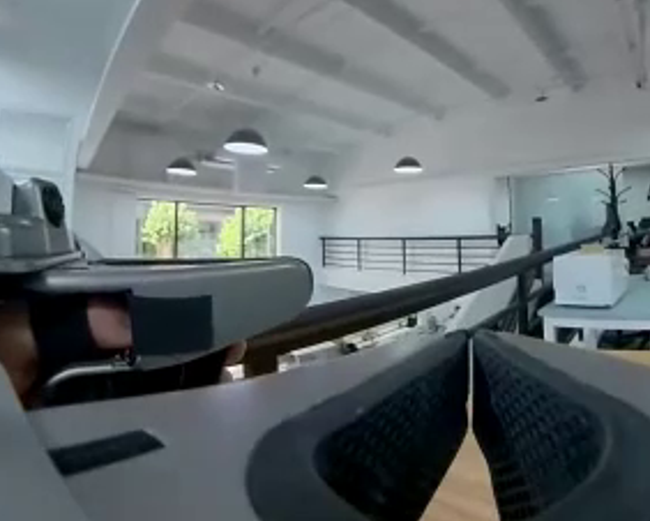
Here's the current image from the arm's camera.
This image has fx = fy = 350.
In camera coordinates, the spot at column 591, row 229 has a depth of 16 feet.
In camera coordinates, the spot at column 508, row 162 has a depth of 18 feet.
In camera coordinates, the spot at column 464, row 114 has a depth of 20 feet.
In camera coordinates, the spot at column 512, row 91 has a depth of 16 feet.
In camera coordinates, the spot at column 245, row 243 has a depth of 29 feet.
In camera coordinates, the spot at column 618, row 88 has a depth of 12 feet.
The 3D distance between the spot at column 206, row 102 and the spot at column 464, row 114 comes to 16 feet.
